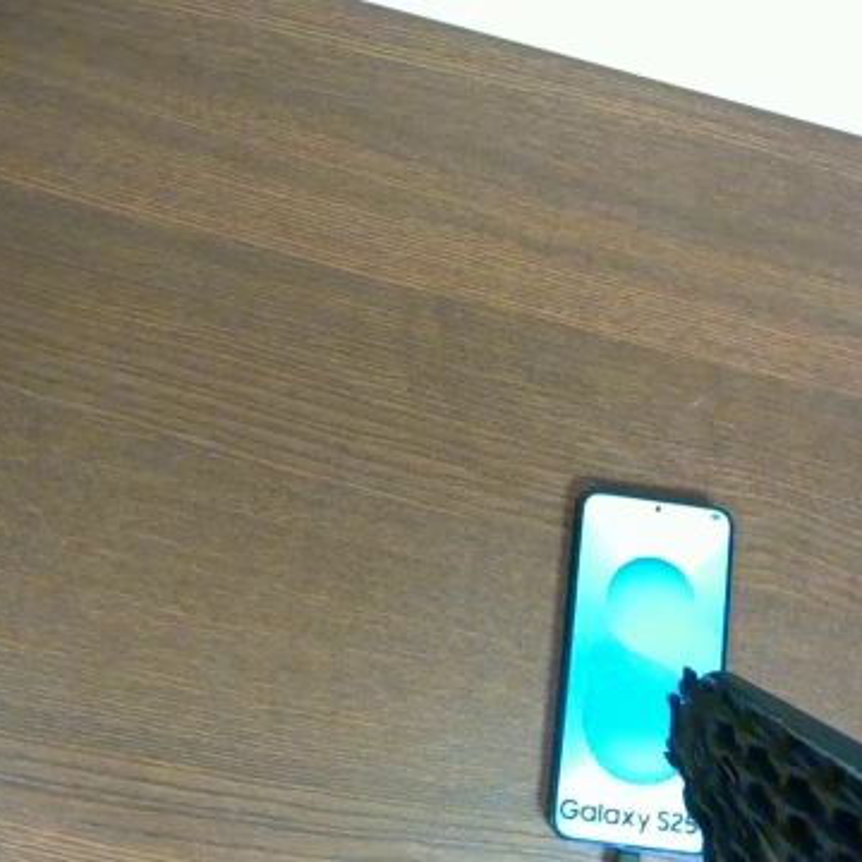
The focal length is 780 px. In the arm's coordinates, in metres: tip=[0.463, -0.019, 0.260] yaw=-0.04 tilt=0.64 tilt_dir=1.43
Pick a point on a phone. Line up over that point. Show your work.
Phone: at (647, 623)
Where the gripper would land: (284, 611)
Gap right in the picture ≈ 0.170 m
Gap up in the picture ≈ -0.004 m
Picture right, in the arm's axes = (cos(yaw), sin(yaw)) = (cos(-0.04), sin(-0.04)) = (0.999, -0.040)
Picture up, in the arm's axes = (-sin(yaw), cos(yaw)) = (0.040, 0.999)
Move = gap right × picture right + gap up × picture up = 0.170 × (0.999, -0.040) + (-0.004) × (0.040, 0.999) = (0.170, -0.011) m
Goal = tip + move = (0.463, -0.019) + (0.170, -0.011) = (0.633, -0.030) m
Length of the move = √(0.170² + (-0.011)²) = 0.170 m
Already lined up (within 0.02 m)? 0.170 ≥ 0.02, so no
